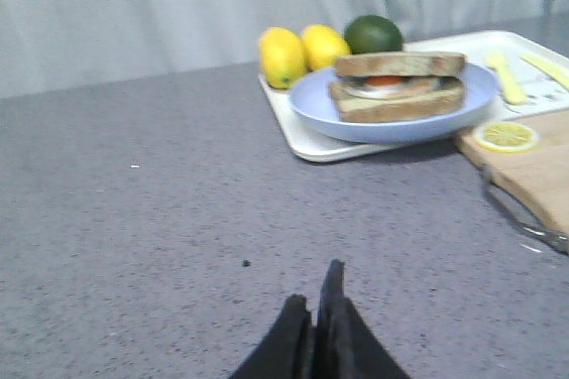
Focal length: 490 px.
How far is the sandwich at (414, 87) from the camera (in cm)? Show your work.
True span ≈ 15.1 cm
Edge pixels: (329, 87), (464, 87)
Span in the image = 464 − 329 = 135 px
Depth = focal length × true span / span in the image = 490 × 15.1 / 135 = 54.8 cm
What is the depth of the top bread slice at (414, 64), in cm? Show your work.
True span ≈ 13.3 cm
Edge pixels: (335, 64), (464, 64)
Span in the image = 464 − 335 = 129 px
Depth = focal length × true span / span in the image = 490 × 13.3 / 129 = 50.5 cm
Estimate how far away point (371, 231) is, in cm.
39.9
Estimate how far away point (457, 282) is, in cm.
34.4
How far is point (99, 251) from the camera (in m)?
0.406
